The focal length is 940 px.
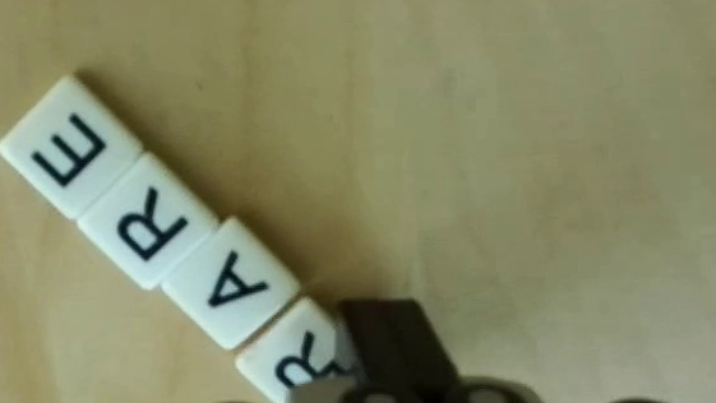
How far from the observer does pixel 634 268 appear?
0.578 feet

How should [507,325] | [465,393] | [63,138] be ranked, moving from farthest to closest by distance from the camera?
[507,325], [63,138], [465,393]

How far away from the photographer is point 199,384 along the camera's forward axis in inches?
6.78

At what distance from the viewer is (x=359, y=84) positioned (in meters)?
0.161

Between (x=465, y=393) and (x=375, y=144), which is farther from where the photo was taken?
(x=375, y=144)

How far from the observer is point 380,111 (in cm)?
16.2

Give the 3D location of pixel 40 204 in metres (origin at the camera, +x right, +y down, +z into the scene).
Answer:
(-0.056, 0.000, 0.159)

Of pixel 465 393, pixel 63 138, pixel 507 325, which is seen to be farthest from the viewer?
pixel 507 325

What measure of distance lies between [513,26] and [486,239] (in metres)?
0.037

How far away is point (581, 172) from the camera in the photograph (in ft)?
0.558

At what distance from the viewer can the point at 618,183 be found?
17.1 cm

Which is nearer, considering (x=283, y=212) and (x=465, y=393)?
(x=465, y=393)

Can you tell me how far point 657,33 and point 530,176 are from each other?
0.100 feet

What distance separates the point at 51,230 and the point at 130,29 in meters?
0.038

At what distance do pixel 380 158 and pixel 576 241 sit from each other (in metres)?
0.038

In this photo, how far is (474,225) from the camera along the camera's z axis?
170 millimetres

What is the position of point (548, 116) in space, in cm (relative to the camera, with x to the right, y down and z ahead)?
(3.1, -1.4, 16.6)

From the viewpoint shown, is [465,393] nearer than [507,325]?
Yes

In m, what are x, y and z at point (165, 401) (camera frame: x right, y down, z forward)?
(-0.036, 0.038, 0.173)

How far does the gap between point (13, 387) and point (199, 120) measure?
0.062m

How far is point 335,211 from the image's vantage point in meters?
0.166

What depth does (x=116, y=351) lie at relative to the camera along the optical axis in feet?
0.553
